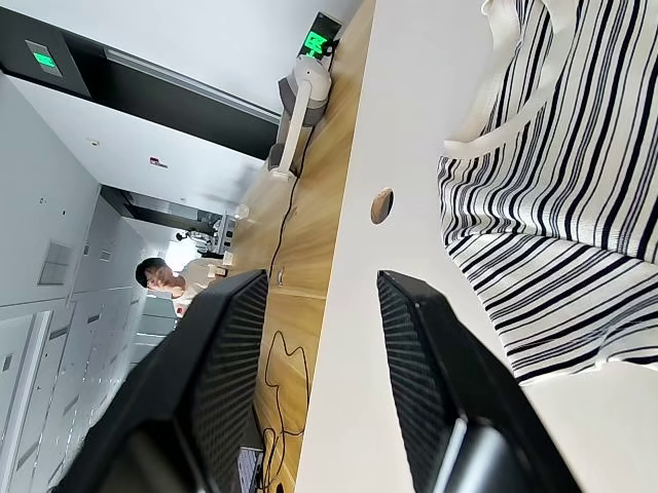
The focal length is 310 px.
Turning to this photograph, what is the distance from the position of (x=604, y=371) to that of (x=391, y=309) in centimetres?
14.4

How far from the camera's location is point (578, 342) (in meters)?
0.166

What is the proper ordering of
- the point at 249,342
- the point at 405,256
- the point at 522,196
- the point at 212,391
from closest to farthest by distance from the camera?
the point at 212,391, the point at 249,342, the point at 522,196, the point at 405,256

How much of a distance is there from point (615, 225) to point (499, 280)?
0.070 meters

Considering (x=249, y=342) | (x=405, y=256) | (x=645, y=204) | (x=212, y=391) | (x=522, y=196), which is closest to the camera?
(x=212, y=391)

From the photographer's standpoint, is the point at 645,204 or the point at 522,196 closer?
the point at 645,204

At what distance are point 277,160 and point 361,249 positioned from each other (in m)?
0.474

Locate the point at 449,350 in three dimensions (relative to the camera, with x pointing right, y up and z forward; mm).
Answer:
(23, -17, 61)

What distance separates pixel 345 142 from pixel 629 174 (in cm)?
44.8

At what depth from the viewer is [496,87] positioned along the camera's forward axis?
0.837 feet

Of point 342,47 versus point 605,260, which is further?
point 342,47

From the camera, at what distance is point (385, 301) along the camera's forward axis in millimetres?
95

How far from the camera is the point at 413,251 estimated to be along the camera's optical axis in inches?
12.29

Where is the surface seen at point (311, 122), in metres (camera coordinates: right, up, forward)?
(-0.045, 0.322, 0.712)

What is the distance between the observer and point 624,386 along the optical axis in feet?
0.482

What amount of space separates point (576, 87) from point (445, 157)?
110 millimetres

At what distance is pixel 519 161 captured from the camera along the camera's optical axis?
0.221 m

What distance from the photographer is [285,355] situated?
59.1 centimetres

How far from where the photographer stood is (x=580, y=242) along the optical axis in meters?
0.171

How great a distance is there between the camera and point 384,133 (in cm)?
42.1

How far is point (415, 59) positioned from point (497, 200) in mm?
273

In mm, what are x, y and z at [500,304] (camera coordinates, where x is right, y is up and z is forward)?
(113, -28, 208)

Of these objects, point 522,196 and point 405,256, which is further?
point 405,256
